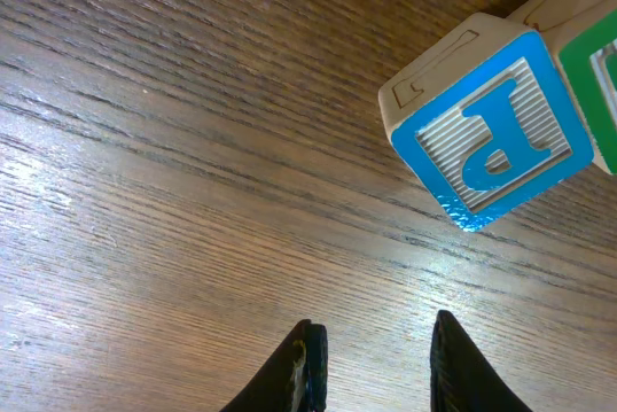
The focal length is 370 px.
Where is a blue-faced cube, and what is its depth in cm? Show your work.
Location: (485, 131)
Endpoints: (407, 162), (558, 74)
Span in pixels = sqrt((558 - 407)^2 + (162 - 74)^2) = 175 px
Real span ≈ 2.9 cm
Distance from the camera = focal length * real span / span in pixels = 370 * 2.9 / 175 = 6.1 cm
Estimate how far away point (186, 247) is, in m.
0.118
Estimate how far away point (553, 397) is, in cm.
16.8
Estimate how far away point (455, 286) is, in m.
0.130
